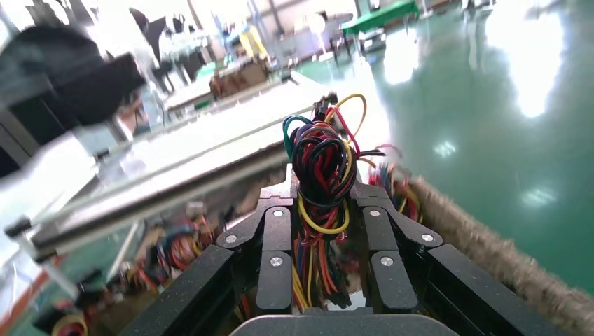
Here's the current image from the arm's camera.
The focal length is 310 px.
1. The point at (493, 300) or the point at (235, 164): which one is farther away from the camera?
the point at (235, 164)
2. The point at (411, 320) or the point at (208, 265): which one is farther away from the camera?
the point at (208, 265)
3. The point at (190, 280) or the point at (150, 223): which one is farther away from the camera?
the point at (150, 223)
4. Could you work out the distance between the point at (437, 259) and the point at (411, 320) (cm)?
3 cm
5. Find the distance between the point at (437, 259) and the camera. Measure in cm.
9 cm
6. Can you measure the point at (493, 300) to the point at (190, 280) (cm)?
8 cm
